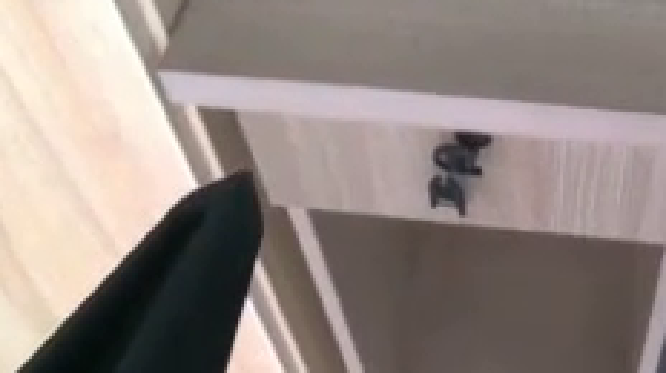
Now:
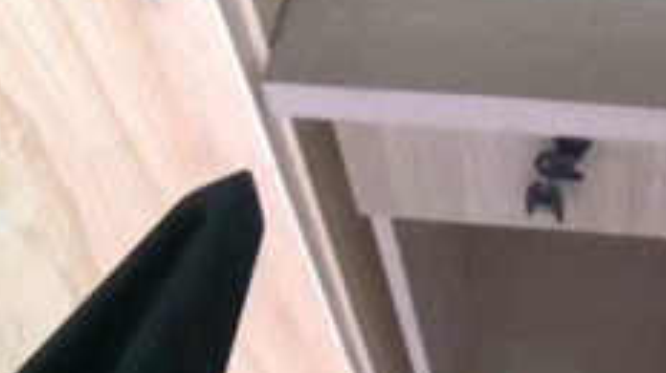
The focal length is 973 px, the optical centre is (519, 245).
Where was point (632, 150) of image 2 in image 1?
[533, 146]
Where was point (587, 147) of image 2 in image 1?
[487, 142]
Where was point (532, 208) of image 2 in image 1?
[435, 201]
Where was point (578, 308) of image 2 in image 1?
[522, 306]
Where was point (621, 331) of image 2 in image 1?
[563, 329]
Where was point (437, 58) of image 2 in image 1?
[335, 50]
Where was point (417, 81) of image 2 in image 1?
[313, 72]
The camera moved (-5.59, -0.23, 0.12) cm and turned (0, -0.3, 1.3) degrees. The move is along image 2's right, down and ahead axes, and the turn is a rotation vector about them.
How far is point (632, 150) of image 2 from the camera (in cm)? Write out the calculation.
Match in image 1: (533, 146)
Lens distortion: small
With the camera's turn undone = (533, 146) rotated by (0, 0.3, -1.3) degrees = (536, 146)
Shift in x = 536 - 632 = -96 px
Pixels from centre = 536 - 519 = 17 px
Depth = (focal length * move right - pixels from centre * move ahead) / shift = (973 * (-5.59) - 17 * 0.12) / (-96) = (-5439.07 - 2.04) / (-96) = -5441.11 / (-96) = 56.7 cm
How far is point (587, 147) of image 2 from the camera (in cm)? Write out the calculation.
Match in image 1: (487, 142)
Lens distortion: small
With the camera's turn undone = (487, 142) rotated by (0, 0.3, -1.3) degrees = (490, 143)
Shift in x = 490 - 587 = -97 px
Pixels from centre = 490 - 519 = -29 px
Depth = (focal length * move right - pixels from centre * move ahead) / shift = (973 * (-5.59) - (-29) * 0.12) / (-97) = (-5439.07 - (-3.48)) / (-97) = -5435.59 / (-97) = 56.0 cm
